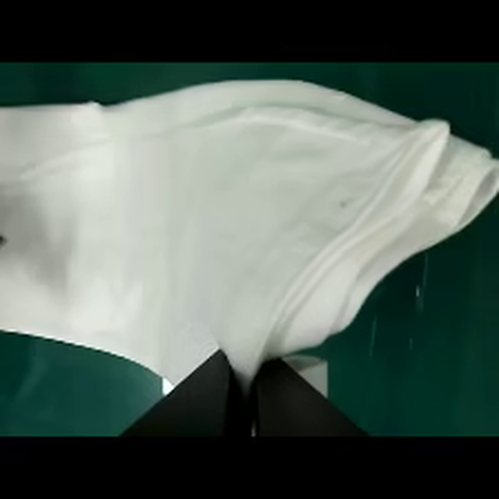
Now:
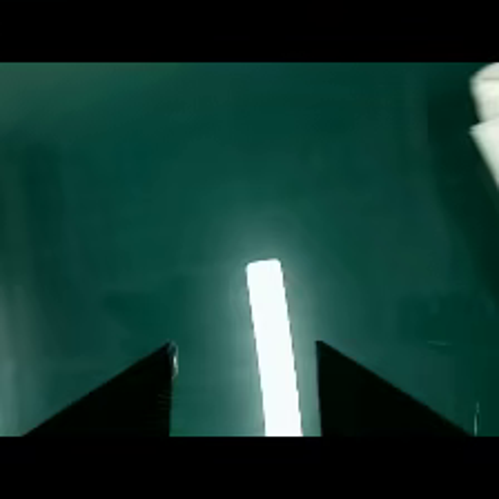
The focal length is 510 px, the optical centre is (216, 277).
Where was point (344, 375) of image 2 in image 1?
on the gripper
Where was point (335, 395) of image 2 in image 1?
on the gripper
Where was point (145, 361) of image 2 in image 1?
on the gripper
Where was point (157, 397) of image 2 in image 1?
on the gripper
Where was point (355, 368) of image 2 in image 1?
on the gripper
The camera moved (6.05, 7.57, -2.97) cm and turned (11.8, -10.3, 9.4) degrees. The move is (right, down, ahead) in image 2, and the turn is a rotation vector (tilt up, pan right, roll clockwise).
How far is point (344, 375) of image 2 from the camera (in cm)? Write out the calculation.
Same point in image 1: it moves with the camera, so can't triangulate
Estimated depth ≈ 13.7 cm
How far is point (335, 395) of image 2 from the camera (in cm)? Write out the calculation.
Same point in image 1: it moves with the camera, so can't triangulate
Estimated depth ≈ 14.1 cm
